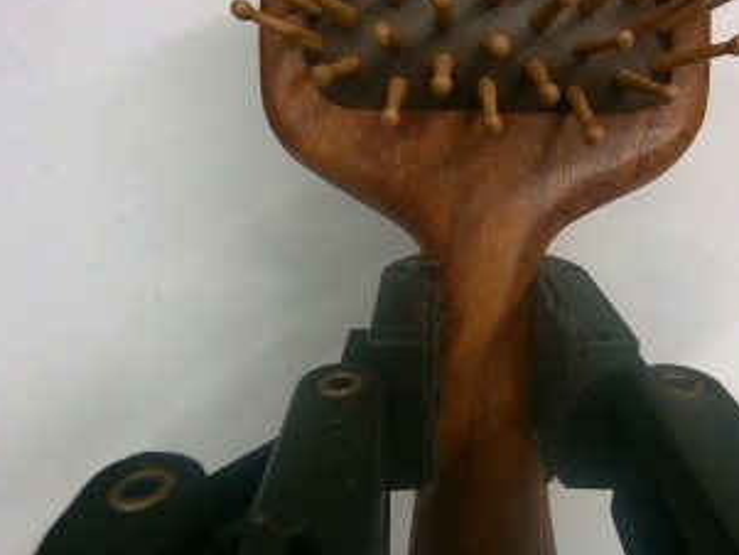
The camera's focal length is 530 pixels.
- depth reading for the hairbrush near 482,234: 9.1 centimetres
- greater camera distance (point 313,340, point 398,367): point 313,340
- point 212,42 depth (from camera): 23.2 centimetres
- point 271,28 distance from viewpoint: 9.3 centimetres
- lens-to-point 664,187 distance: 18.3 centimetres
- viewer distance to point 553,30: 8.7 centimetres
